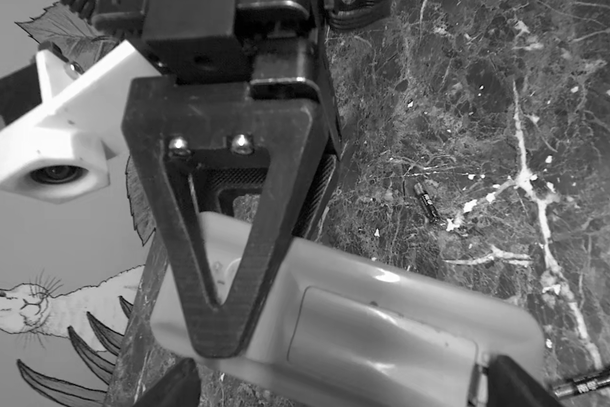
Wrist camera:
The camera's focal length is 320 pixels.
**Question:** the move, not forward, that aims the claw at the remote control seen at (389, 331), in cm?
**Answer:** Right: 1.6 centimeters and up: 0.6 centimeters.

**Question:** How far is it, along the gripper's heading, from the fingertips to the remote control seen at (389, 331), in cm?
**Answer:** 1.0 centimeters.

